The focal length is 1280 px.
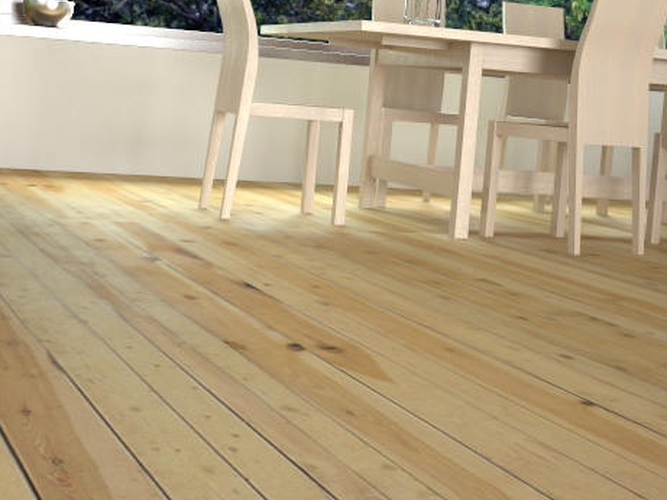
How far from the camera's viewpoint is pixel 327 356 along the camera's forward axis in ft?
8.24

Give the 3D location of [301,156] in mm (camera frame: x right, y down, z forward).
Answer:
(-166, -487, 6668)

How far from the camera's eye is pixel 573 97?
4536 millimetres

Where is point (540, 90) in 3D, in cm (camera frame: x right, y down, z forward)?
(105, -81, 652)

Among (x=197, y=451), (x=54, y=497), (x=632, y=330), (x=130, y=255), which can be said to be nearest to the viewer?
(x=54, y=497)

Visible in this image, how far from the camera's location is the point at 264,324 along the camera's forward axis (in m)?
2.77

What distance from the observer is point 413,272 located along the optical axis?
3.76 m

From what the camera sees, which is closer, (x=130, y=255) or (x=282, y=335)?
(x=282, y=335)

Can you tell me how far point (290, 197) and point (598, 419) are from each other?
3709mm

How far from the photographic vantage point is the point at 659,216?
5.16 metres

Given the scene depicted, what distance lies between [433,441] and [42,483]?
63 centimetres

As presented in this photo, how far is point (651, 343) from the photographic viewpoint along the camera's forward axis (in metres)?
2.97

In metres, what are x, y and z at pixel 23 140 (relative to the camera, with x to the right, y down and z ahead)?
(-1.49, -0.52, 6.09)

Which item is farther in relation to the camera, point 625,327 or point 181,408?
point 625,327

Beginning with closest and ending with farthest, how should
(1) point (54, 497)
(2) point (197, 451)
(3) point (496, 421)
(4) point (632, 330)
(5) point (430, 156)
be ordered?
(1) point (54, 497), (2) point (197, 451), (3) point (496, 421), (4) point (632, 330), (5) point (430, 156)

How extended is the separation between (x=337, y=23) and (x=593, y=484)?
3.01 m

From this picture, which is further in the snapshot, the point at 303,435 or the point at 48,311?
the point at 48,311

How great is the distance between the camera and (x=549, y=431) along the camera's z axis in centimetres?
211

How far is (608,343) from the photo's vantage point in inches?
115

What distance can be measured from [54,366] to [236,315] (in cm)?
68

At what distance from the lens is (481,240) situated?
4742 mm

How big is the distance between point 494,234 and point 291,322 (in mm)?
2289

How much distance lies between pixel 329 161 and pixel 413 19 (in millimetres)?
1786
